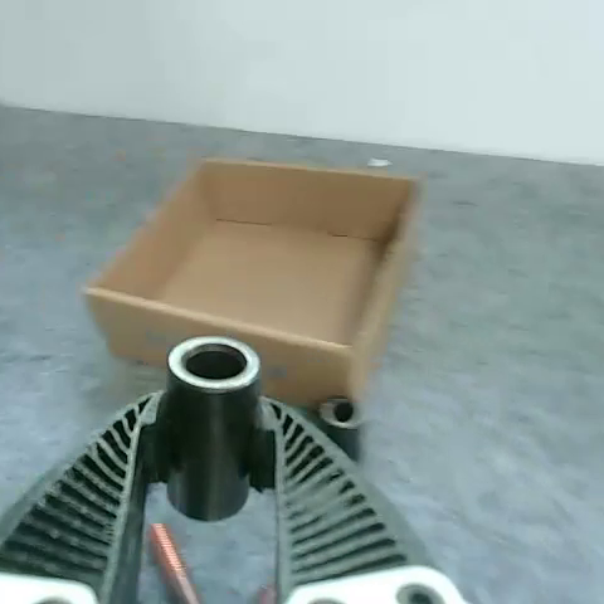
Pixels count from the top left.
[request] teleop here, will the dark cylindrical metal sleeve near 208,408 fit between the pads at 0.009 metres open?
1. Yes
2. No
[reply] 2. No
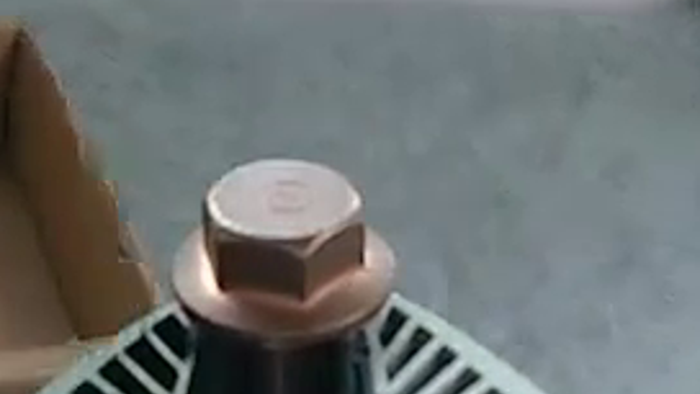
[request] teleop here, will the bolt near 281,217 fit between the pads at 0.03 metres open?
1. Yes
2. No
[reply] 1. Yes
